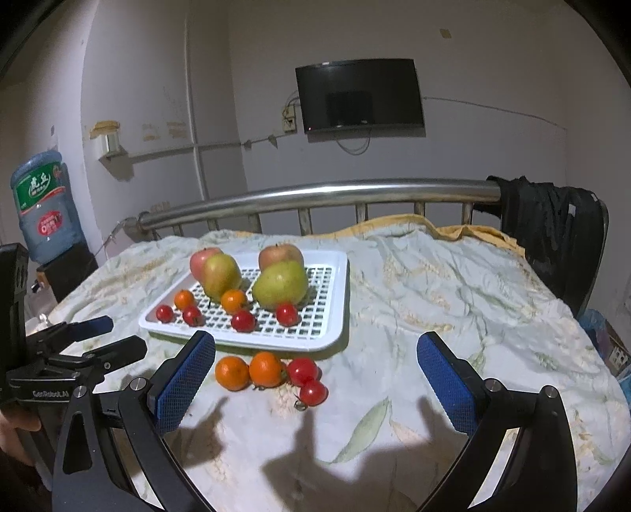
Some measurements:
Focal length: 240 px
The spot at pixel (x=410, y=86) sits 110.0 cm from the camera.
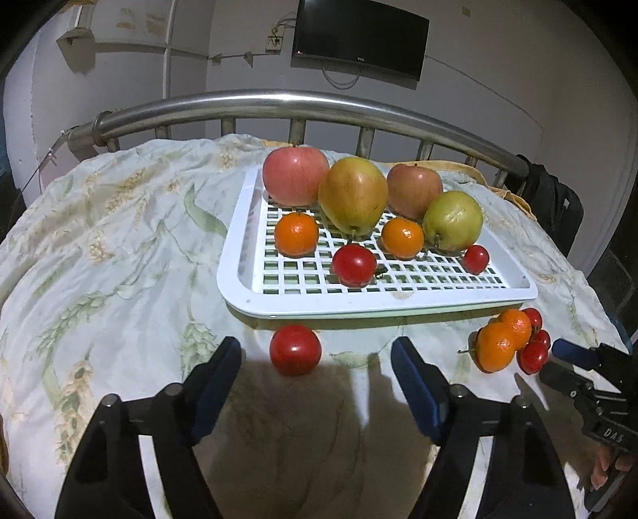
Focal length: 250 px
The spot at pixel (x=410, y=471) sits 9.6 cm from the camera.
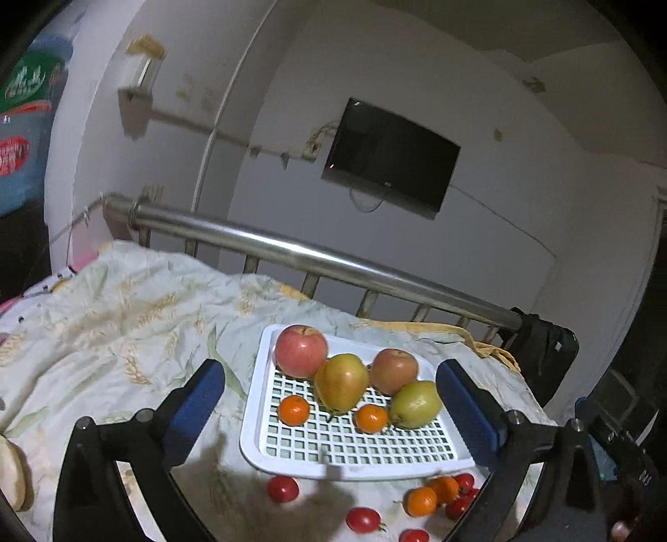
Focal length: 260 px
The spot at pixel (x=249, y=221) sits 153.2 cm from the camera.
